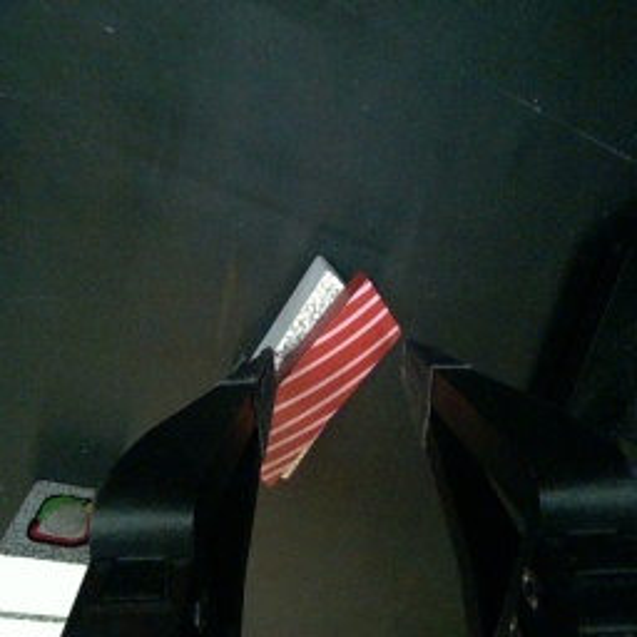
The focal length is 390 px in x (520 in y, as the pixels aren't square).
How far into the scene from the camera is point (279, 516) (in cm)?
20.0

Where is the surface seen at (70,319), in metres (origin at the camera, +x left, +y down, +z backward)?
(0.104, 0.001, -0.161)

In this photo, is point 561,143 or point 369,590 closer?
point 561,143

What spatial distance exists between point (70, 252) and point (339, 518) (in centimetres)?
15.7

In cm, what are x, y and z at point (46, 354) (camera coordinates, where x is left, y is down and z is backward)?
(11.5, 1.2, -16.2)

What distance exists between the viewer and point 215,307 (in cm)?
16.9

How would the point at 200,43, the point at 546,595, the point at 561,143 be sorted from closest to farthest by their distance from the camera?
the point at 546,595 < the point at 200,43 < the point at 561,143

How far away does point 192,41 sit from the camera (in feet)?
0.47

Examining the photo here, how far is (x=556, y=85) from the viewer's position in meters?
0.17

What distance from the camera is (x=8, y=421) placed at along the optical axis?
6.57 inches

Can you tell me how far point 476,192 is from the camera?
0.17m

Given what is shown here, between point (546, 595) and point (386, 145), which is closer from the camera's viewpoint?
point (546, 595)

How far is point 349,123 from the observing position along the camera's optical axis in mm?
159

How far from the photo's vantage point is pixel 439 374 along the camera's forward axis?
11.4 cm

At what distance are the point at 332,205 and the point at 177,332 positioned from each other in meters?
0.08

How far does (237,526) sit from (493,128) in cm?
15.6

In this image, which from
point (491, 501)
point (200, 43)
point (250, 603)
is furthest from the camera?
point (250, 603)

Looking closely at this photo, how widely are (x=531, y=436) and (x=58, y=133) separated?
17.0 centimetres

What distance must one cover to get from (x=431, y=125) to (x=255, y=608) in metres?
0.20

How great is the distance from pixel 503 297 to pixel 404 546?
11.6 cm

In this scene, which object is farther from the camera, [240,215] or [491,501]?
[240,215]

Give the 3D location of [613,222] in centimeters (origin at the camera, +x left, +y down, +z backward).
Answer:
(-14.3, -3.4, -18.8)

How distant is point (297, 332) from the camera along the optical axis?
0.532 ft
